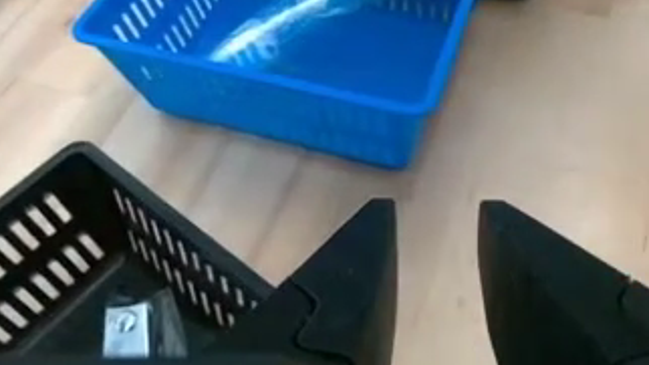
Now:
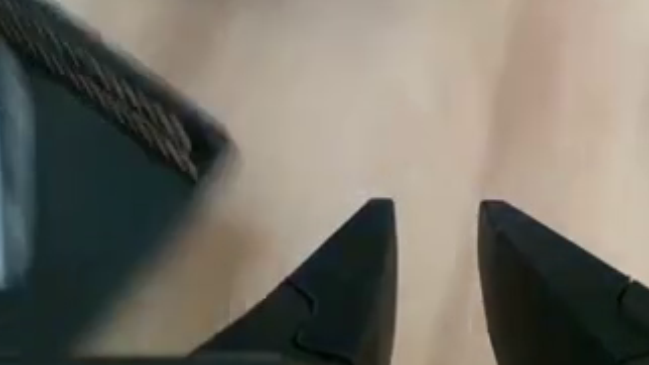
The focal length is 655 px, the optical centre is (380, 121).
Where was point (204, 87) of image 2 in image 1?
hidden
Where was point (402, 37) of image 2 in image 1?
hidden
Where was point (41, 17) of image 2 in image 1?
[220, 268]
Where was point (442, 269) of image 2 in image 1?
out of view
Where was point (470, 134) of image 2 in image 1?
out of view
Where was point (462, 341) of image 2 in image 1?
out of view
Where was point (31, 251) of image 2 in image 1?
out of view
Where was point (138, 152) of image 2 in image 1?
out of view
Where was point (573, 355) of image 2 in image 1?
on the gripper
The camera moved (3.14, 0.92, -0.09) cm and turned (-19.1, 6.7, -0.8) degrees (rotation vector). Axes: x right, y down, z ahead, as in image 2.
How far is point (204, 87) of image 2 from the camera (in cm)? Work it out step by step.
In image 1: hidden, so can't triangulate
Depth ≈ 24.8 cm
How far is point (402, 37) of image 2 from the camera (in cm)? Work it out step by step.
In image 1: hidden, so can't triangulate
Depth ≈ 26.0 cm
